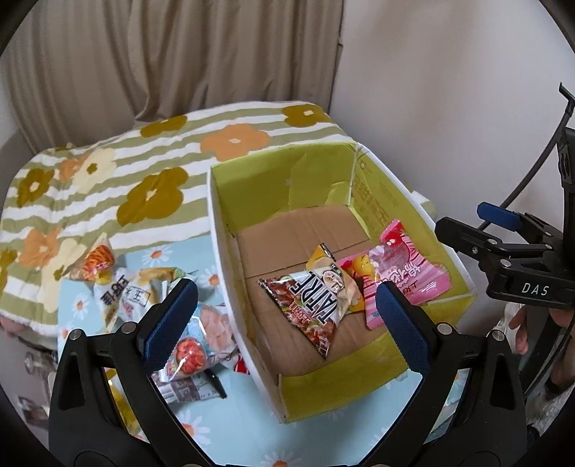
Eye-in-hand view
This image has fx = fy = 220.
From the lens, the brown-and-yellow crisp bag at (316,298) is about 23.9 centimeters away.
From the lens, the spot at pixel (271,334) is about 25.8 centimeters away.
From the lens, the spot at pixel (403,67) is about 66.6 centimeters away.
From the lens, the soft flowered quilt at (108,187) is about 67.1 centimeters away.
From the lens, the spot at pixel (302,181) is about 36.5 centimeters away.
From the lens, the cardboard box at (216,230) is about 22.1 centimeters away.
